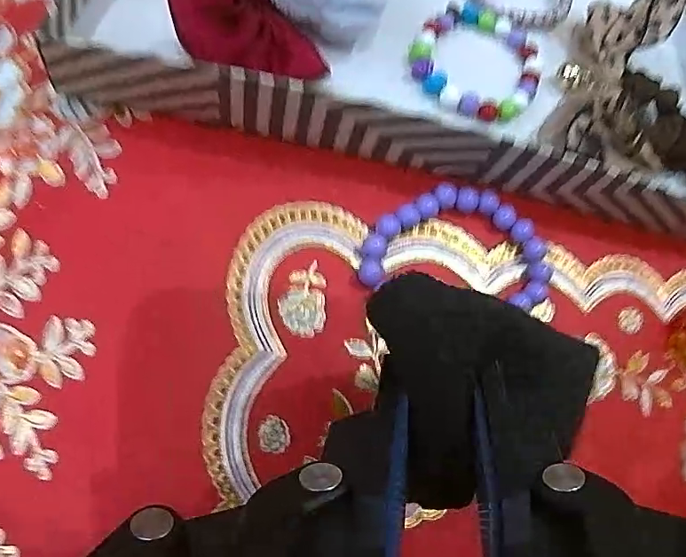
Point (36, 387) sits 6.6 inches from the camera.
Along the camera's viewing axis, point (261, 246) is 7.7 inches out.
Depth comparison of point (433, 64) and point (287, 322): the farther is point (433, 64).
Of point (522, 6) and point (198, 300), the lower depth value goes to point (198, 300).
